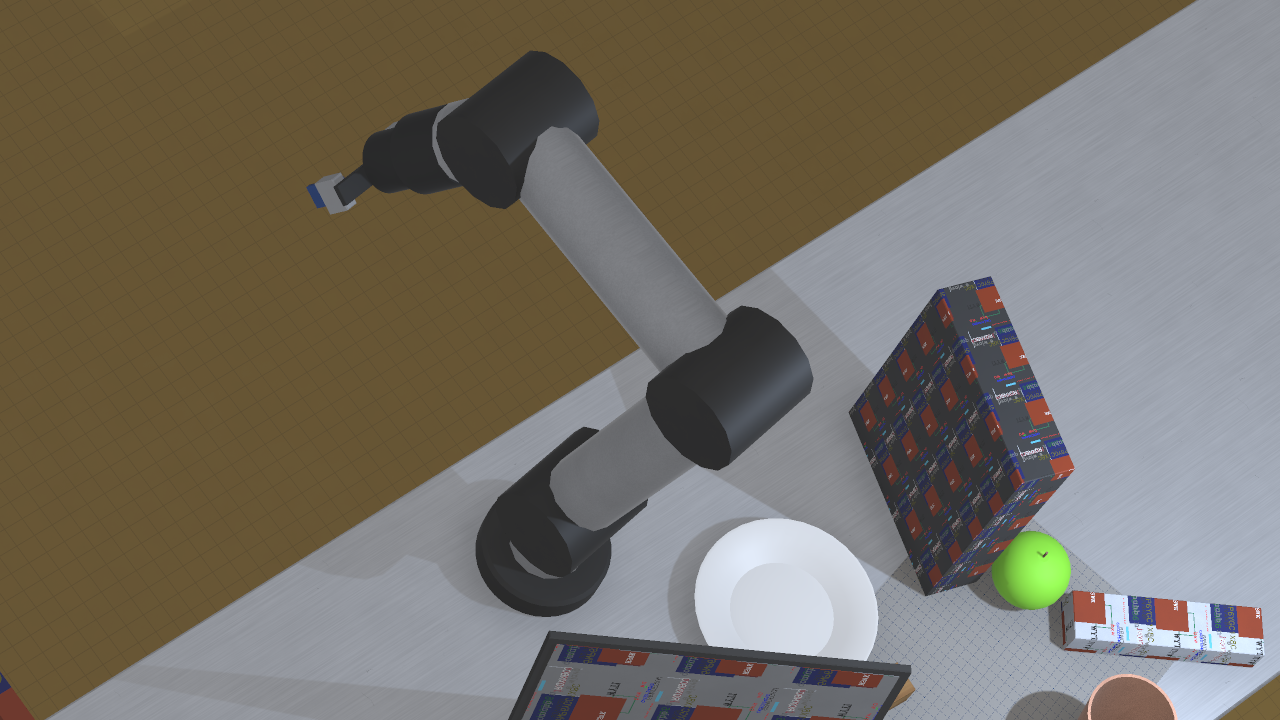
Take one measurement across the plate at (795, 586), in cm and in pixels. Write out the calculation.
Physical span ≈ 17.8 cm
Opposite edges: (697, 577), (874, 594)
Apparent span = √((874 - 697)² + (594 - 577)²) = 178 px
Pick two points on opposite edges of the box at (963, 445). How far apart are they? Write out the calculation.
Physical span ≈ 23.4 cm
Opposite edges: (912, 324), (1006, 547)
Apparent span = √((1006 - 912)² + (547 - 324)²) = 242 px
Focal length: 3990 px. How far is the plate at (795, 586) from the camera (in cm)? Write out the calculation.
Depth = focal length × physical span / apparent span = 3990 × 17.8 / 178 = 399.0 cm
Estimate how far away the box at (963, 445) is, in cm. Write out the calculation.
Depth = focal length × physical span / apparent span = 3990 × 23.4 / 242 = 385.8 cm
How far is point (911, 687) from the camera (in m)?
3.837
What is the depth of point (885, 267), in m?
4.068
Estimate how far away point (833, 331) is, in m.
4.021
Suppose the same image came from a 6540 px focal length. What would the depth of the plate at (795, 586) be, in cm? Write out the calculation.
Depth = focal length × physical span / apparent span = 6540 × 17.8 / 178 = 654.0 cm
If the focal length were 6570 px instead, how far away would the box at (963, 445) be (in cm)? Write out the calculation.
Depth = focal length × physical span / apparent span = 6570 × 23.4 / 242 = 635.3 cm
